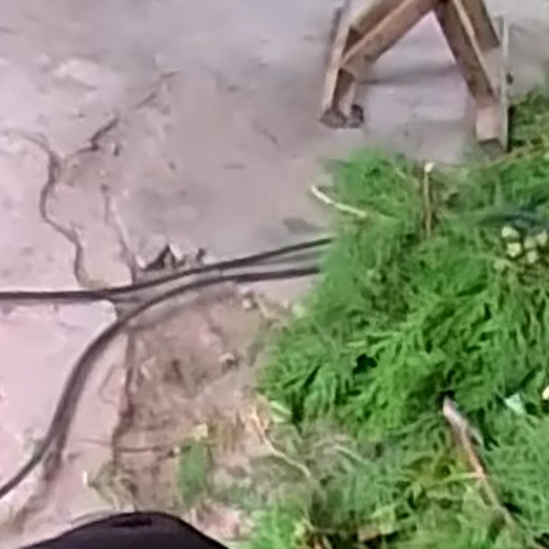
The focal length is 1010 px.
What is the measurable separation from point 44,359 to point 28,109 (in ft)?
1.170

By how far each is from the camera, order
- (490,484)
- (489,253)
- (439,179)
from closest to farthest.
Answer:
(490,484), (489,253), (439,179)

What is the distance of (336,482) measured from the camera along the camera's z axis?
35.65 inches

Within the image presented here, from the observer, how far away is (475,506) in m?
0.790

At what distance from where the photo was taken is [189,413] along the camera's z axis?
3.165ft

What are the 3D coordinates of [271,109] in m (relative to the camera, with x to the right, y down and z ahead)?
(-0.004, -0.212, 1.300)

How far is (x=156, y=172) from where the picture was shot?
120.7 cm

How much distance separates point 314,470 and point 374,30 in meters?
0.655

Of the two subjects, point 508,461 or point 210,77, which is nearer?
point 508,461

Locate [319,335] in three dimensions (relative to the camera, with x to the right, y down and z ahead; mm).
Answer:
(46, 62, 1026)

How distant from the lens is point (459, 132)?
1.329 meters

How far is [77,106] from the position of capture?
4.114 ft

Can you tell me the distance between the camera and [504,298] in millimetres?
901

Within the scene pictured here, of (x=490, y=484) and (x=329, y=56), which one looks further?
(x=329, y=56)

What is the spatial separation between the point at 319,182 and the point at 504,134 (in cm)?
26.1

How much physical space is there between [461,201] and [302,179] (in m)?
0.198

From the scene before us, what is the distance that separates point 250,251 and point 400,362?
275 mm

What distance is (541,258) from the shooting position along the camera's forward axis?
942mm

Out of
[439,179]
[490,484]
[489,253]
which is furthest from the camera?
[439,179]

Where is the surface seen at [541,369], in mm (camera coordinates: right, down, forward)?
(229, 82, 865)

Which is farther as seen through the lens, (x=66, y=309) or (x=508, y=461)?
(x=66, y=309)

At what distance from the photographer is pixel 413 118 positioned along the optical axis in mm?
1360

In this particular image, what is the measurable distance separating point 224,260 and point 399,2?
46.0cm
